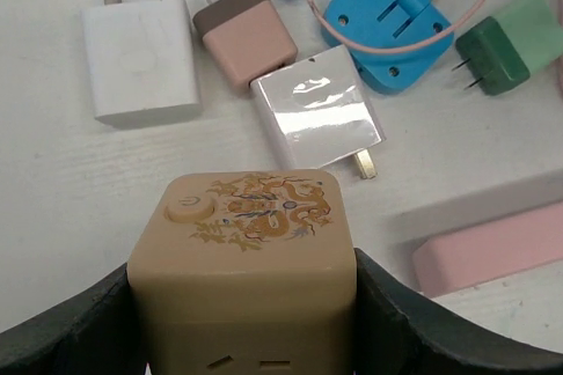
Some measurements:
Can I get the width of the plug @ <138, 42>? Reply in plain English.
For the plug @ <138, 42>, the width is 51 millimetres.
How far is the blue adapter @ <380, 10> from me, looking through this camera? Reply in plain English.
In this image, the depth of the blue adapter @ <380, 10> is roughly 247 millimetres.
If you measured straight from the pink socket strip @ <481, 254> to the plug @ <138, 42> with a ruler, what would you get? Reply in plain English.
The real-world distance between the pink socket strip @ <481, 254> and the plug @ <138, 42> is approximately 198 millimetres.
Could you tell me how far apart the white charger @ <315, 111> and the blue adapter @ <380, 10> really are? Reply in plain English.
As the crow flies, the white charger @ <315, 111> to the blue adapter @ <380, 10> is 70 millimetres.
